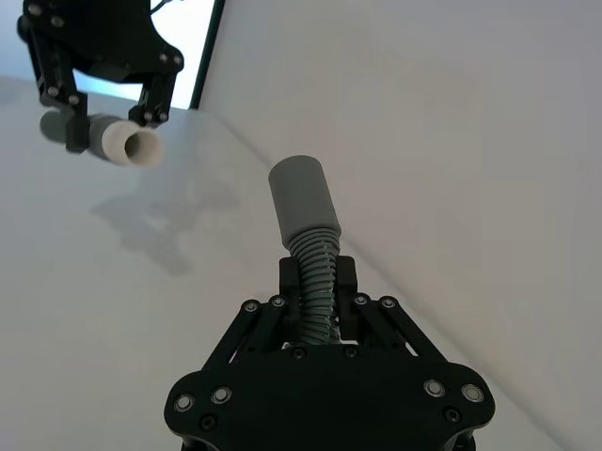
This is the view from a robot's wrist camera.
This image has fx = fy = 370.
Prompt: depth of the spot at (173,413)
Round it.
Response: 4 inches

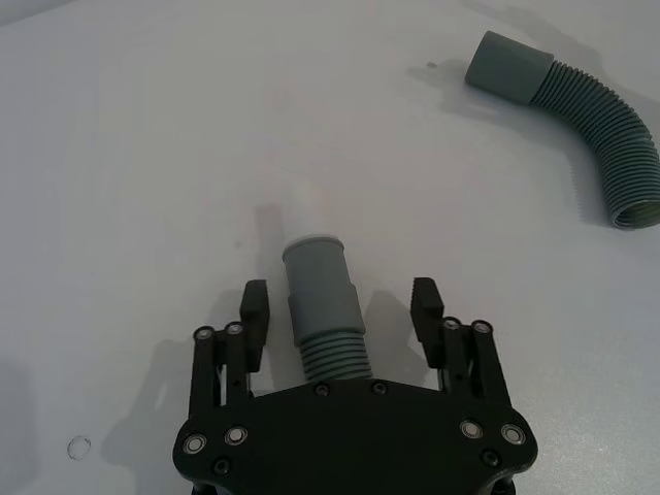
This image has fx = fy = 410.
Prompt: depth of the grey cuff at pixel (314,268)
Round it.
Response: 6 inches

